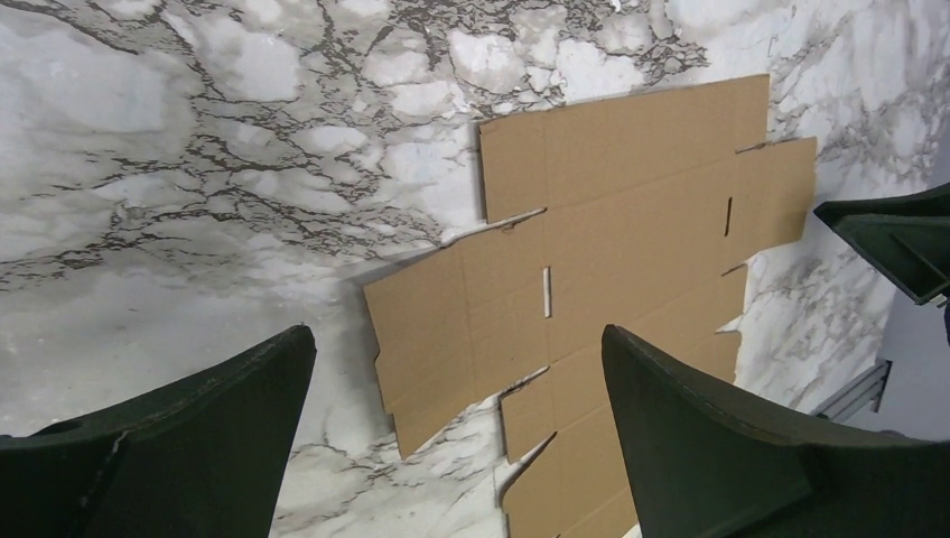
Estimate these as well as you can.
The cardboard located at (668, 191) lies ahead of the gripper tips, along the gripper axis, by 15.1 centimetres.
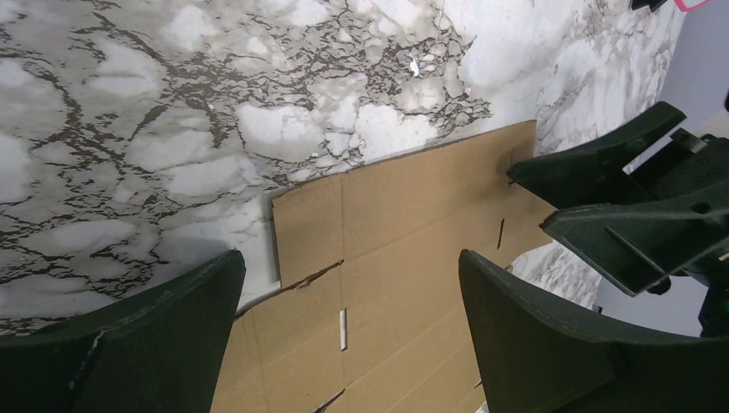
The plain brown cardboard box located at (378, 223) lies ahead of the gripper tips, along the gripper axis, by 4.7 centimetres.
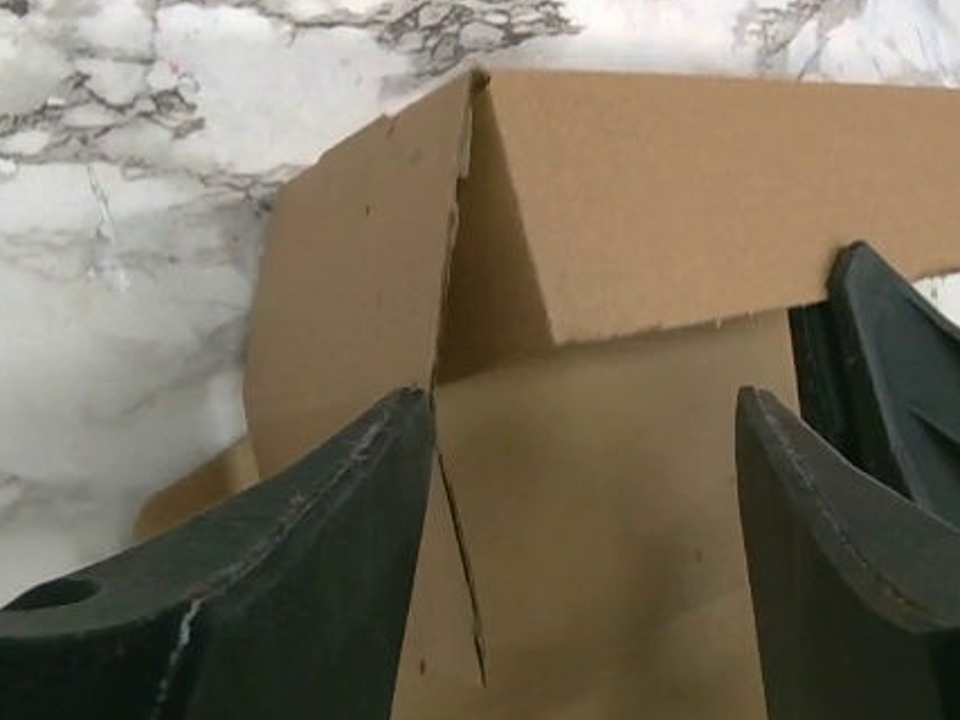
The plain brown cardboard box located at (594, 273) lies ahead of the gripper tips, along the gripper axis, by 3.0 centimetres.
